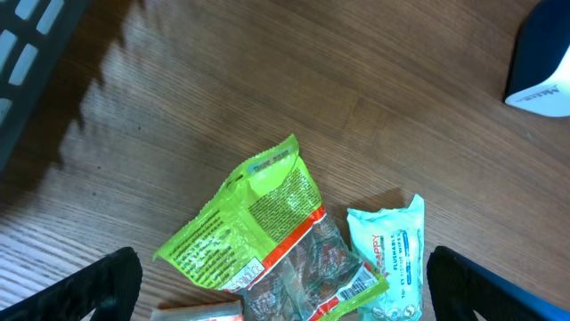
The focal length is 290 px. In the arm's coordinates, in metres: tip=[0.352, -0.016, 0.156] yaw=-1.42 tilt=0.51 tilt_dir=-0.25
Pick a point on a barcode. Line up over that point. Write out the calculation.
Barcode: at (365, 281)
Spot straight below the gripper: (246, 204)
Offset right in the picture ≈ 0.107 m
Offset up in the picture ≈ -0.069 m
Picture right, in the arm's axes = (cos(yaw), sin(yaw)) = (cos(-1.42), sin(-1.42)) = (0.150, -0.989)
Picture up, in the arm's axes = (-sin(yaw), cos(yaw)) = (0.989, 0.150)
Move = offset right × picture right + offset up × picture up = 0.107 × (0.150, -0.989) + (-0.069) × (0.989, 0.150) = (-0.052, -0.116) m
Goal = tip + move = (0.352, -0.016) + (-0.052, -0.116) = (0.300, -0.132) m
Distance to move = √((-0.052)² + (-0.116)²) = 0.127 m
Lined up already (within 0.02 m)? 0.127 ≥ 0.02, so no
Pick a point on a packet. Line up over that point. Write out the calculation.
Packet: at (386, 231)
Spot straight below the gripper: (246, 204)
Offset right in the picture ≈ 0.128 m
Offset up in the picture ≈ -0.025 m
Picture right, in the arm's axes = (cos(yaw), sin(yaw)) = (cos(-1.42), sin(-1.42)) = (0.150, -0.989)
Picture up, in the arm's axes = (-sin(yaw), cos(yaw)) = (0.989, 0.150)
Move = offset right × picture right + offset up × picture up = 0.128 × (0.150, -0.989) + (-0.025) × (0.989, 0.150) = (-0.006, -0.130) m
Goal = tip + move = (0.352, -0.016) + (-0.006, -0.130) = (0.346, -0.146) m
Distance to move = √((-0.006)² + (-0.130)²) = 0.130 m
Lined up already (within 0.02 m)? 0.130 ≥ 0.02, so no
